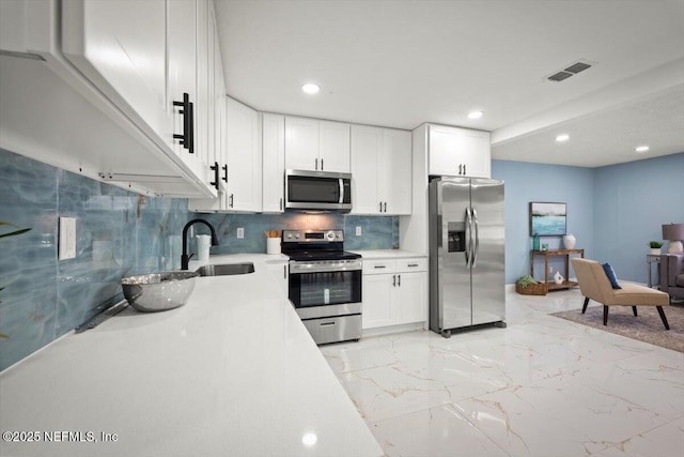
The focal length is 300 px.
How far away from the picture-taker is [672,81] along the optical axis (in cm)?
220

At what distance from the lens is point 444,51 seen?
2.08 m

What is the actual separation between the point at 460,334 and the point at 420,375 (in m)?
1.13

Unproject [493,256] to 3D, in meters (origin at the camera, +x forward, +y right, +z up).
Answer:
(3.44, 1.73, -0.32)

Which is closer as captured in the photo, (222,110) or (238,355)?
(238,355)

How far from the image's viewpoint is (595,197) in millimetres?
6078

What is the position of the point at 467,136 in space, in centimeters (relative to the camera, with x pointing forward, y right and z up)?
(362, 151, 110)

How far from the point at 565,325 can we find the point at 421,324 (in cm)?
171

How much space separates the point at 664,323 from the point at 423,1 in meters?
4.23

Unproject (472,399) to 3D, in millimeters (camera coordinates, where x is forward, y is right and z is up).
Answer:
(2045, 889, -1161)

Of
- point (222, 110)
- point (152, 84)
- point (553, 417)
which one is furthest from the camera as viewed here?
point (222, 110)

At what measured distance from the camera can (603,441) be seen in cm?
167

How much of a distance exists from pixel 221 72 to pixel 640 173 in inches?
274

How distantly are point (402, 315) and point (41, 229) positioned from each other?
3095 millimetres

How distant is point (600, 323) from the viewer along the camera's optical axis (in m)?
3.57

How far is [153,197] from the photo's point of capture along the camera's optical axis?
161 cm

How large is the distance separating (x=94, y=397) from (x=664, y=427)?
2.79 m

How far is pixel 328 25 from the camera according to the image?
5.94ft

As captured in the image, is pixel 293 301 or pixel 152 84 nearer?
pixel 152 84

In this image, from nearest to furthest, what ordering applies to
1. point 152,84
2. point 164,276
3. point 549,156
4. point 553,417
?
point 152,84 < point 164,276 < point 553,417 < point 549,156

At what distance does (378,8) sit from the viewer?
167 cm

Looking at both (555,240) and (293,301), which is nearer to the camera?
(293,301)

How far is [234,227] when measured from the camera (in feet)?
11.0
